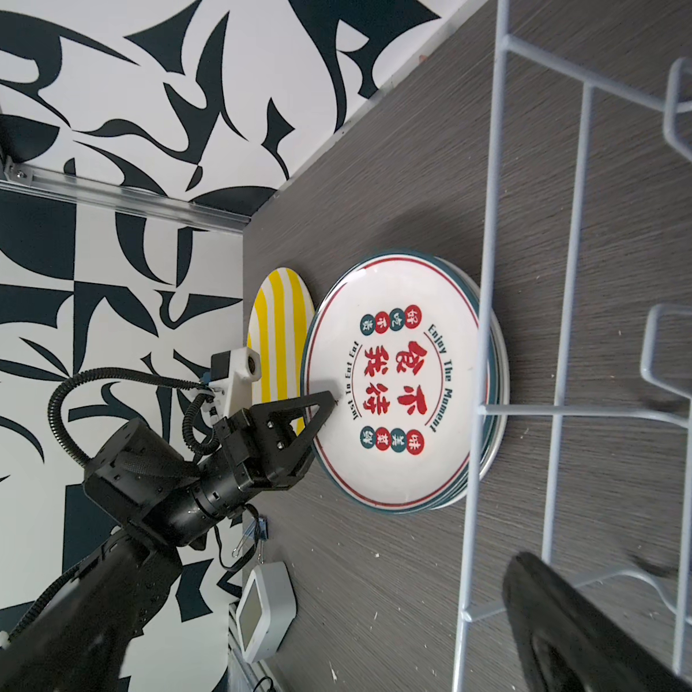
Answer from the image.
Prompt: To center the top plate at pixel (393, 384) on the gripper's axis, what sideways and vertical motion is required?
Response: 5.0 cm right; 8.9 cm down

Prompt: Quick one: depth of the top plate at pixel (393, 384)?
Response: about 33.9 cm

